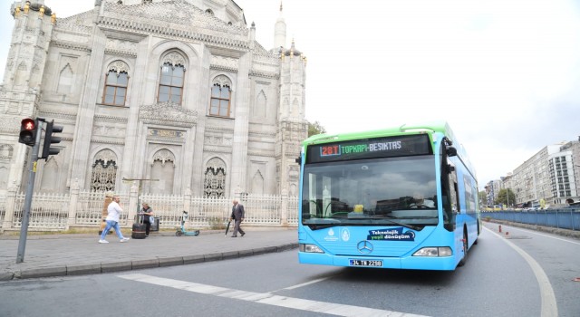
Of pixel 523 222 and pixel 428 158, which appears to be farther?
pixel 523 222

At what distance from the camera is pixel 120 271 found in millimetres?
6801

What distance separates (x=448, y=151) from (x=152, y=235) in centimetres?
1217

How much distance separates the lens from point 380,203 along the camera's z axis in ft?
17.8

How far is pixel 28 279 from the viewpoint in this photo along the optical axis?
5781mm

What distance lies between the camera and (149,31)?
72.1 ft

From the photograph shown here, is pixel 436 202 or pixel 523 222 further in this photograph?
pixel 523 222

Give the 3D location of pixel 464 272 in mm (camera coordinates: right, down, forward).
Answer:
(3424, 2232, 6523)

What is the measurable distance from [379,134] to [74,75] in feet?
72.0

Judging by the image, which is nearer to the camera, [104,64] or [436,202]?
[436,202]

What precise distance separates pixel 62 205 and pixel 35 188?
520cm

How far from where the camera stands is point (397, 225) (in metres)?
5.18

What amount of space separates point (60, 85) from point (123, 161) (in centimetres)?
634

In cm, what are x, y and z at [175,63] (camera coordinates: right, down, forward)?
(-778, -642, 2255)

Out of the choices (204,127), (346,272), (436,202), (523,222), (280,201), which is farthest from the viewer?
(523,222)

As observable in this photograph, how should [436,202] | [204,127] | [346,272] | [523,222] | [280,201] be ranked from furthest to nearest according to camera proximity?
[523,222], [204,127], [280,201], [346,272], [436,202]

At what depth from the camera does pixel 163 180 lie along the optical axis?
2078 cm

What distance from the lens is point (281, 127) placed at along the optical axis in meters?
23.0

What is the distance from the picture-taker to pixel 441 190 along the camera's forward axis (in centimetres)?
517

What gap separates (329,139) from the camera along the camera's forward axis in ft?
20.6

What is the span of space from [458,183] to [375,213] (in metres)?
2.33

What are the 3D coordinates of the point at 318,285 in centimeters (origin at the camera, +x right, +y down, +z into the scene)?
(46, 204, 534)

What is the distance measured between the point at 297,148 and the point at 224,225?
25.8 feet
